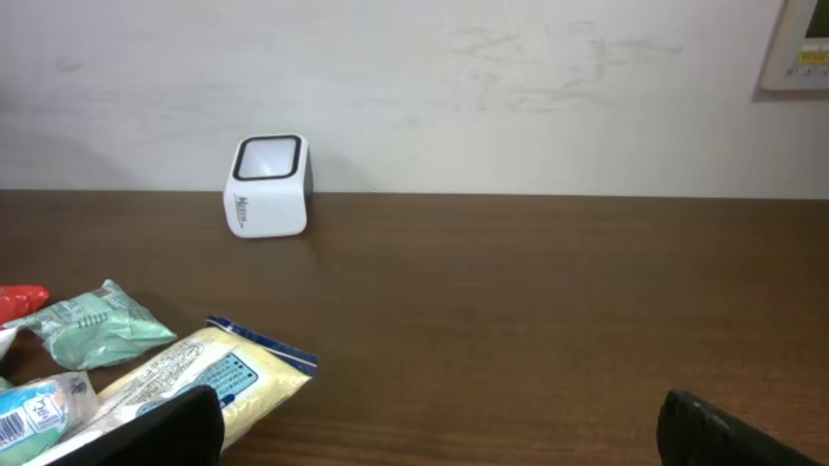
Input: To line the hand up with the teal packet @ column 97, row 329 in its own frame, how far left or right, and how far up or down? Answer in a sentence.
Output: It's 26.2 cm to the left and 12.7 cm down in the gripper's frame.
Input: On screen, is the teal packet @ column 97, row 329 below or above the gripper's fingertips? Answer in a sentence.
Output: In the picture, the teal packet @ column 97, row 329 is above the gripper's fingertips.
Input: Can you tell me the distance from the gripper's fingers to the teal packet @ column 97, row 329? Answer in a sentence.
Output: Measured at the fingertips, my distance to the teal packet @ column 97, row 329 is 35.8 cm.
